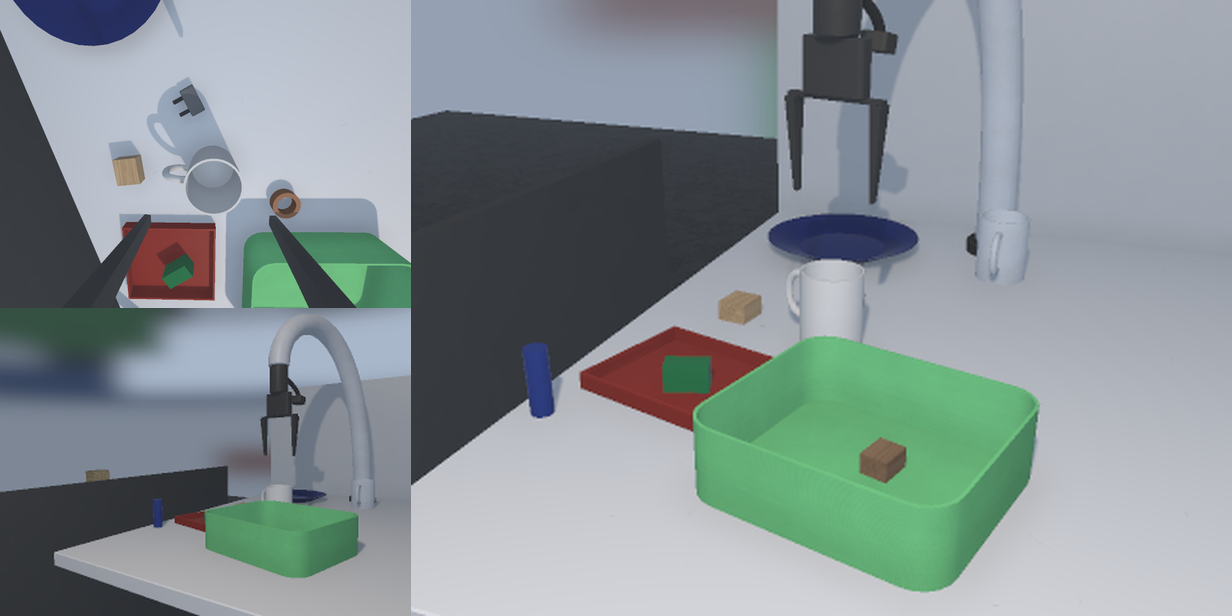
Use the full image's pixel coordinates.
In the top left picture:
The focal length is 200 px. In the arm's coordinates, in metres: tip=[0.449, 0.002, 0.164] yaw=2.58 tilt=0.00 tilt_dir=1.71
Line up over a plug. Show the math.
Plug: at (190, 101)
Where the gripper would land: (209, 163)
Error right in the picture ≈ -0.031 m
Error up in the picture ≈ 0.104 m
Picture right, in the arm's axes = (cos(yaw), sin(yaw)) = (cos(2.58), sin(2.58)) = (-0.846, 0.533)
Picture up, in the arm's axes = (-sin(yaw), cos(yaw)) = (-0.533, -0.846)
Move = error right · picture right + error up · picture up = -0.031 · (-0.846, 0.533) + 0.104 · (-0.533, -0.846) = (-0.029, -0.105) m
Goal = tip + move = (0.449, 0.002) + (-0.029, -0.105) = (0.420, -0.103) m
Distance to move = √((-0.029)² + (-0.105)²) = 0.109 m
Lined up to begin with (within 0.02 m)? 0.109 ≥ 0.02, so no
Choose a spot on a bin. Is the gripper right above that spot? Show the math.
Bin: at (331, 252)
Where the gripper would land: (209, 163)
Error right in the picture ≈ 0.197 m
Error up in the picture ≈ -0.133 m
Picture right, in the arm's axes = (cos(yaw), sin(yaw)) = (cos(2.58), sin(2.58)) = (-0.846, 0.533)
Picture up, in the arm's axes = (-sin(yaw), cos(yaw)) = (-0.533, -0.846)
Move = error right · picture right + error up · picture up = 0.197 · (-0.846, 0.533) + (-0.133) · (-0.533, -0.846) = (-0.096, 0.218) m
Goal = tip + move = (0.449, 0.002) + (-0.096, 0.218) = (0.353, 0.220) m
Distance to move = √((-0.096)² + 0.218²) = 0.238 m
Lined up (within 0.02 m)? 0.238 ≥ 0.02, so no
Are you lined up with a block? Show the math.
Block: at (129, 170)
Where the gripper would land: (209, 163)
Error right in the picture ≈ -0.133 m
Error up in the picture ≈ -0.006 m
Picture right, in the arm's axes = (cos(yaw), sin(yaw)) = (cos(2.58), sin(2.58)) = (-0.846, 0.533)
Picture up, in the arm's axes = (-sin(yaw), cos(yaw)) = (-0.533, -0.846)
Move = error right · picture right + error up · picture up = -0.133 · (-0.846, 0.533) + (-0.006) · (-0.533, -0.846) = (0.116, -0.066) m
Goal = tip + move = (0.449, 0.002) + (0.116, -0.066) = (0.565, -0.064) m
Distance to move = √(0.116² + (-0.066)²) = 0.133 m
Lined up (within 0.02 m)? 0.133 ≥ 0.02, so no
